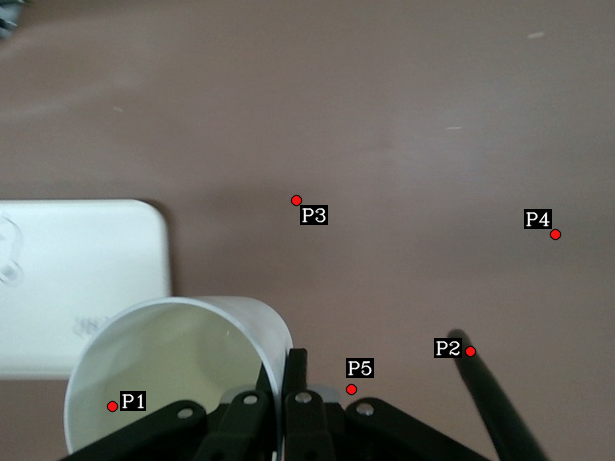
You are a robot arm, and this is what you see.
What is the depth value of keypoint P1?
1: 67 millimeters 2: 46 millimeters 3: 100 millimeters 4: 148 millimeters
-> 4
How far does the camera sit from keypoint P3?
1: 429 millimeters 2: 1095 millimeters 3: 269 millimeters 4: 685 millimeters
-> 1
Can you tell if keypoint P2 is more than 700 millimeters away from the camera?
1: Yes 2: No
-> 2
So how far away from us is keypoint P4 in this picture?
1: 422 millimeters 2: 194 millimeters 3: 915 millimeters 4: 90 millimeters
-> 1
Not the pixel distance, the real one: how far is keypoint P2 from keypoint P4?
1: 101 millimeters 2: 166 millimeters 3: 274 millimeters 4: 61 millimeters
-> 2
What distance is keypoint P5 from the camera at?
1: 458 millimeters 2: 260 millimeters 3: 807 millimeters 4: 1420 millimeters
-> 1
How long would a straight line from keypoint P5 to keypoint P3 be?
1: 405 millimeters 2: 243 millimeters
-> 2
